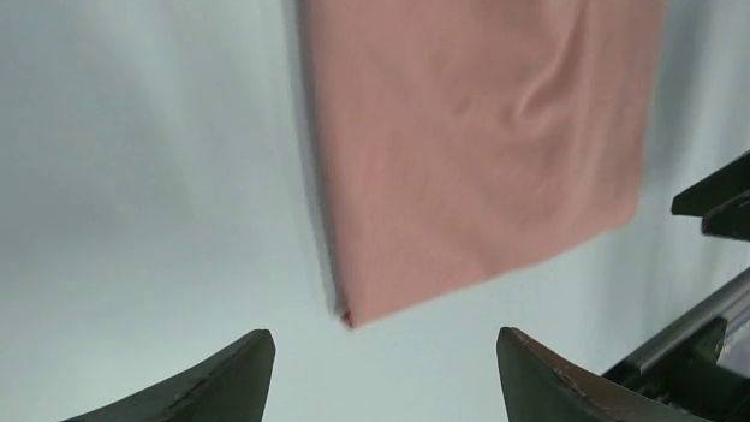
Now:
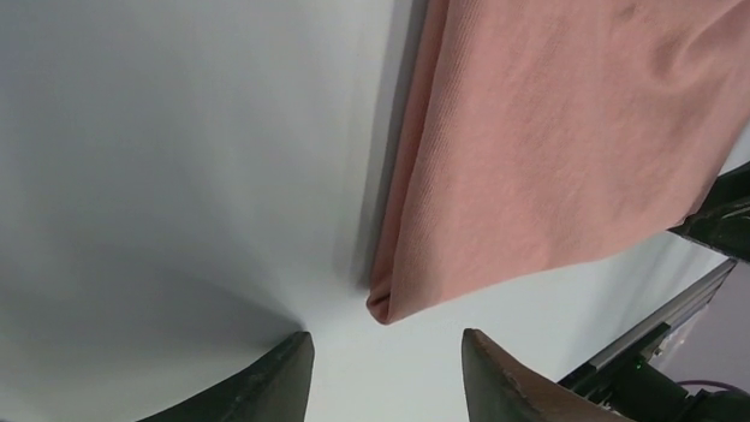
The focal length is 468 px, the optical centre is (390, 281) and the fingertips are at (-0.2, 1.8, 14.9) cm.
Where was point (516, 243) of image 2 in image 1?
[445, 262]
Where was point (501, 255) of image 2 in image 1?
[435, 272]
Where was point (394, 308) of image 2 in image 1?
[356, 318]
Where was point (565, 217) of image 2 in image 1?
[475, 238]
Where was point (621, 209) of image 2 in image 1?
[526, 223]
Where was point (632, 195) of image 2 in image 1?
[534, 211]
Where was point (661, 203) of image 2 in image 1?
[571, 211]
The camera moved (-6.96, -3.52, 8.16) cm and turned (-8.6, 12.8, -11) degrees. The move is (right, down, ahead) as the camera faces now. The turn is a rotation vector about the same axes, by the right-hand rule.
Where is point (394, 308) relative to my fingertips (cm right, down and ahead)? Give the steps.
In image 1: (356, 318)
Lens distortion: small
Corrected for the turn = (356, 318) rotated by (8.6, -12.8, 11) degrees = (248, 230)
Shift in x = 248 - 394 = -146 px
Pixels from centre = 248 - 390 = -142 px
Depth = (focal length * move right - pixels from centre * move ahead) / shift = (468 * (-6.96) - (-142) * 8.16) / (-146) = (-3257.28 - (-1158.72)) / (-146) = -2098.56 / (-146) = 14.4 cm
Right of the camera = (x - centre x) * depth / focal length = (394 - 390) * 14.4 / 468 = 0.1 cm
Down from the camera = (y - centre y) * depth / focal length = (308 - 281) * 14.4 / 468 = 0.8 cm
Offset = (right, down, depth) - fingertips = (0.1, 0.8, 14.4) - (-0.2, 1.8, 14.9) = (0.3, -1.0, -0.5) cm
Between the fingers? maybe
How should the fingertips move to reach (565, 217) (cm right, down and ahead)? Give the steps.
In image 1: (475, 238)
Lens distortion: small
Corrected for the turn = (475, 238) rotated by (8.6, -12.8, 11) degrees = (384, 174)
Shift in x = 384 - 565 = -181 px
Pixels from centre = 384 - 390 = -6 px
Depth = (focal length * move right - pixels from centre * move ahead) / shift = (468 * (-6.96) - (-6) * 8.16) / (-181) = (-3257.28 - (-48.96)) / (-181) = -3208.32 / (-181) = 17.7 cm
Right of the camera = (x - centre x) * depth / focal length = (565 - 390) * 17.7 / 468 = 6.6 cm
Down from the camera = (y - centre y) * depth / focal length = (217 - 281) * 17.7 / 468 = -2.4 cm
Offset = (right, down, depth) - fingertips = (6.6, -2.4, 17.7) - (-0.2, 1.8, 14.9) = (6.8, -4.2, 2.8) cm
Between the fingers? no
